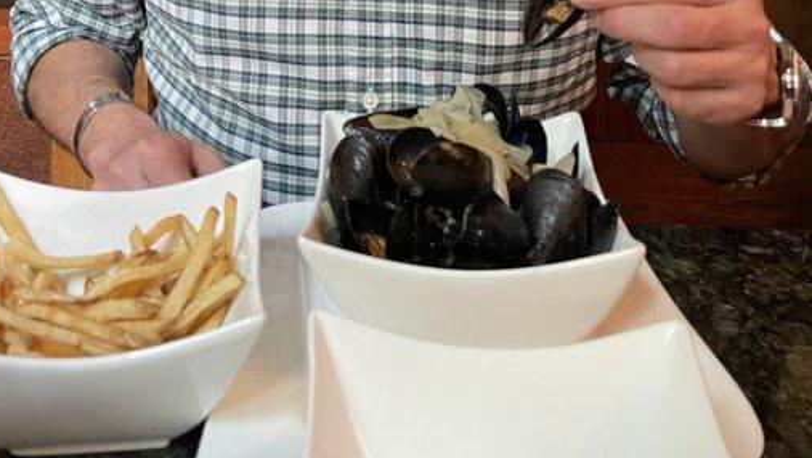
The width of the black mussel shell at 438,167 is 3.0 cm.
To fit around the white bowl of mussels at 466,227, the fingers should spread 15.6 cm.
Measured end to end, the black mussel shell at 438,167 is approximately 5.2 cm.
